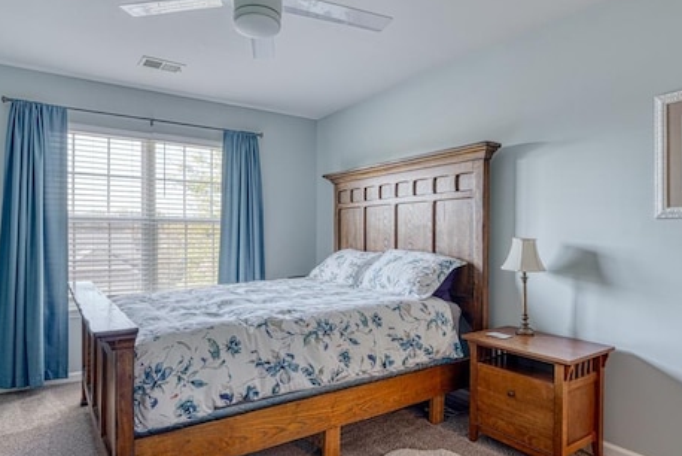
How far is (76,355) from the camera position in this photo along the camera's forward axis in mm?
3641

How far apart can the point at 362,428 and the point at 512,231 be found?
1625mm

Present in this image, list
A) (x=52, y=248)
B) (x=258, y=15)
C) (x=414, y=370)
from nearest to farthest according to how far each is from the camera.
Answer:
(x=258, y=15), (x=414, y=370), (x=52, y=248)

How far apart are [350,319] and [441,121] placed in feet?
6.17

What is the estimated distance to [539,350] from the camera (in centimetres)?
233

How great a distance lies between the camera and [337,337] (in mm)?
2391

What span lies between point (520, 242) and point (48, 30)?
3.26 metres

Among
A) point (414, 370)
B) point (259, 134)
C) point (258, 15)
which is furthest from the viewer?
point (259, 134)

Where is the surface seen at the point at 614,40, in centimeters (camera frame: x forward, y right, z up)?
(255, 151, 103)

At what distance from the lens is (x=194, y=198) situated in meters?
4.30

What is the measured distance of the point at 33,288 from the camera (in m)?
3.33

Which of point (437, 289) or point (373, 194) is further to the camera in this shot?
point (373, 194)

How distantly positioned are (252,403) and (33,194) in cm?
263

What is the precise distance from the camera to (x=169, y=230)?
415cm

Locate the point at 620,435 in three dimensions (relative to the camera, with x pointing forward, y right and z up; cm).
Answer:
(243, 152, -114)

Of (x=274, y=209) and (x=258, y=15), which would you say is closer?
(x=258, y=15)

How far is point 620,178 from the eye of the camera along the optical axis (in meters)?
2.49

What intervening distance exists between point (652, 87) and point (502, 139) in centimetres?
89

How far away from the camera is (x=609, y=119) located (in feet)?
8.34

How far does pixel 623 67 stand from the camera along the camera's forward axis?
250 centimetres

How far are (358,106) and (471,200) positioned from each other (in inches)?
72.8

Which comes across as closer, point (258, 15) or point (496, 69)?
point (258, 15)

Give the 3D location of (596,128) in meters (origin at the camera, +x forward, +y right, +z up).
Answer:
(2.60, 1.46, 0.56)
